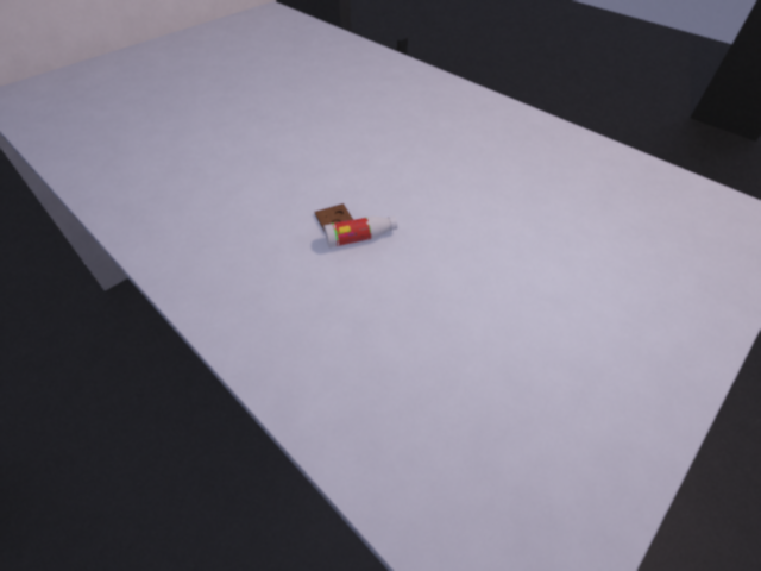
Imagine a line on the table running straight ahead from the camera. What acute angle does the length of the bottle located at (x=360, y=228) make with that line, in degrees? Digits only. 72
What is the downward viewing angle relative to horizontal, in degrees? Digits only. 50
